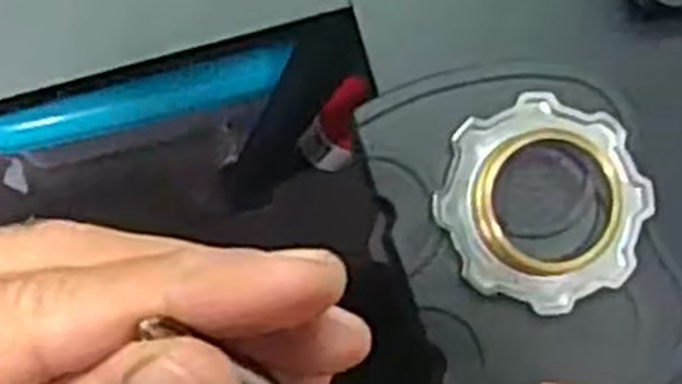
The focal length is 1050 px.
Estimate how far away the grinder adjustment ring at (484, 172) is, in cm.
55.6
